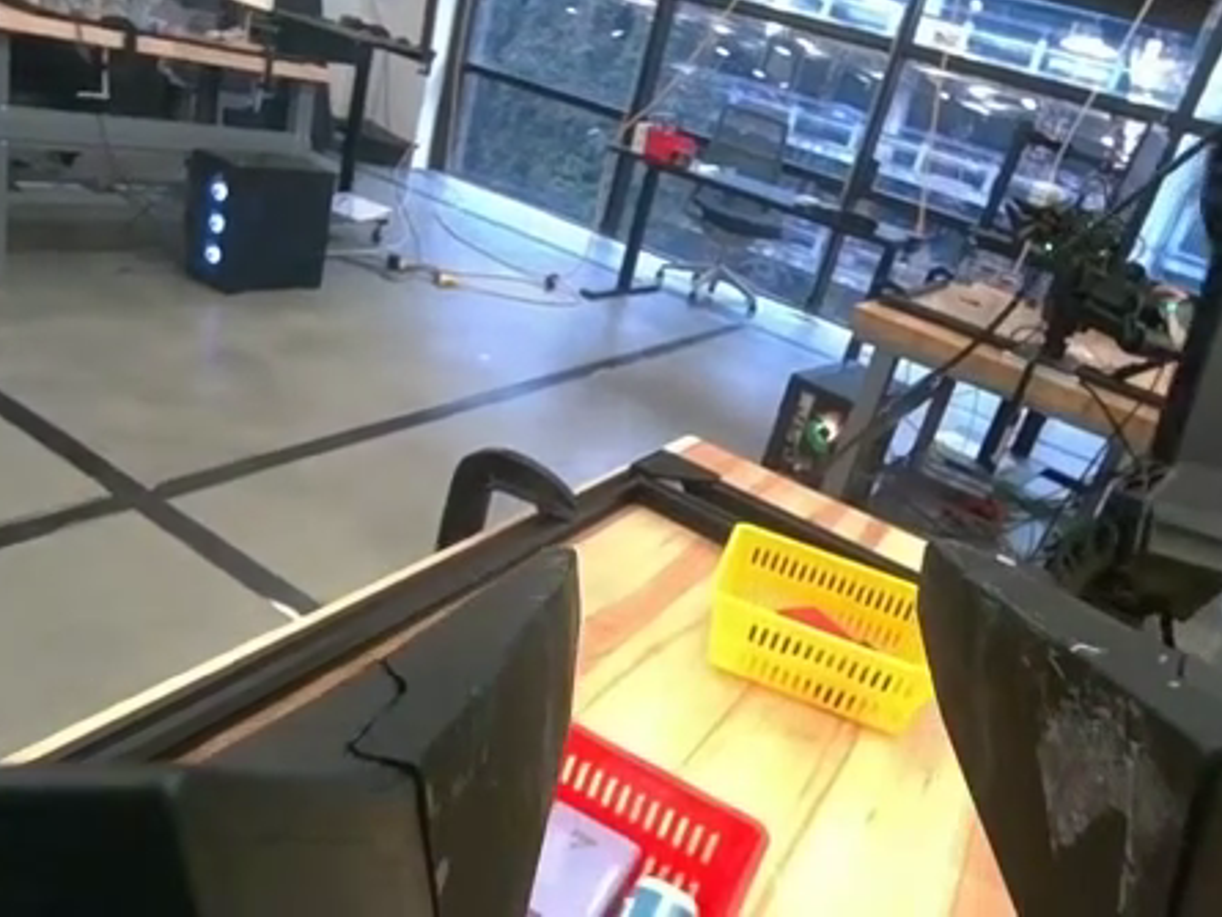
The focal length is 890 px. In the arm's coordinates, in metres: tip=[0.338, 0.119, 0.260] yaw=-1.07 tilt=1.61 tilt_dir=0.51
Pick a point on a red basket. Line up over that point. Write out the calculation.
Red basket: at (701, 838)
Going straight down, the gripper lands: below the image
Error right in the image ~ 0.062 m
Error up in the image ~ 0.207 m
Image right, in the arm's axes = (cos(yaw), sin(yaw)) = (cos(-1.07), sin(-1.07)) = (0.480, -0.877)
Image up, in the arm's axes = (-sin(yaw), cos(yaw)) = (0.877, 0.480)
Move = error right * image right + error up * image up = 0.062 * (0.480, -0.877) + 0.207 * (0.877, 0.480) = (0.211, 0.045) m
Goal = tip + move = (0.338, 0.119) + (0.211, 0.045) = (0.549, 0.164) m
Distance to move = sqrt(0.211**2 + 0.045**2) = 0.216 m
Lined up already (within 0.02 m)? 0.216 >= 0.02, so no
